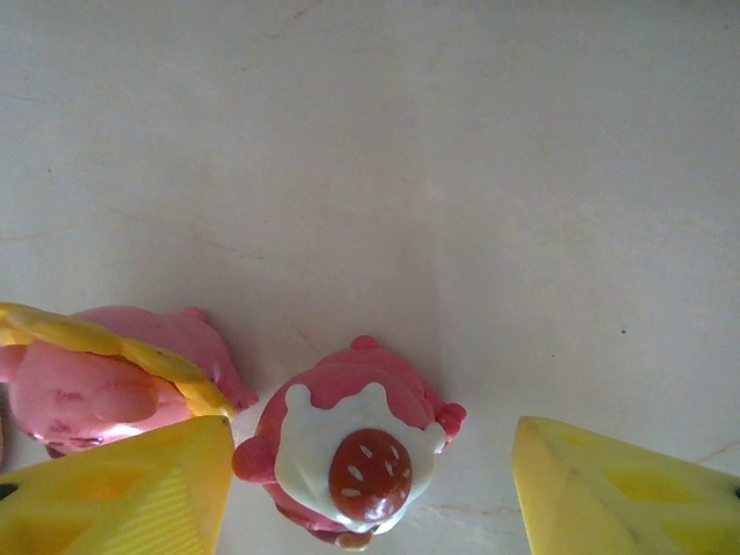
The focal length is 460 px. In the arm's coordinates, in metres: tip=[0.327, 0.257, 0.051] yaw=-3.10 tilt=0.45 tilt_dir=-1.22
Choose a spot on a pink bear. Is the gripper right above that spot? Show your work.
Pink bear: pixel (348, 438)
Going straight down, the gripper lands at: (374, 439)
Offset right in the picture ~ -0.001 m
Offset up in the picture ~ 0.009 m
Picture right, in the arm's axes = (cos(yaw), sin(yaw)) = (cos(-3.10), sin(-3.10)) = (-0.999, -0.042)
Picture up, in the arm's axes = (-sin(yaw), cos(yaw)) = (0.042, -0.999)
Move = offset right * picture right + offset up * picture up = -0.001 * (-0.999, -0.042) + 0.009 * (0.042, -0.999) = (0.001, -0.009) m
Goal = tip + move = (0.327, 0.257) + (0.001, -0.009) = (0.328, 0.248) m
Distance to move = sqrt(0.001**2 + (-0.009)**2) = 0.009 m
Lined up (within 0.02 m)? 0.009 < 0.02, so yes
